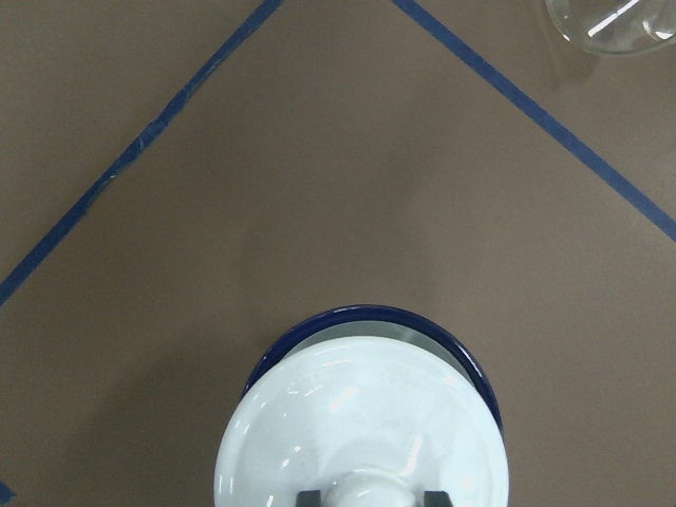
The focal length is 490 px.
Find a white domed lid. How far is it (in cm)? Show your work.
Position in the image: (299, 421)
Edges: (230, 421), (494, 421)
Apparent size = 494 - 230 = 264 px
Real size: about 9.1 cm
Depth = focal length * real size / apparent size = 490 * 9.1 / 264 = 16.9 cm
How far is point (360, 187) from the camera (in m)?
0.303
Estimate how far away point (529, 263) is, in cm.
29.9
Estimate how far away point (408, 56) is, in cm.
30.7
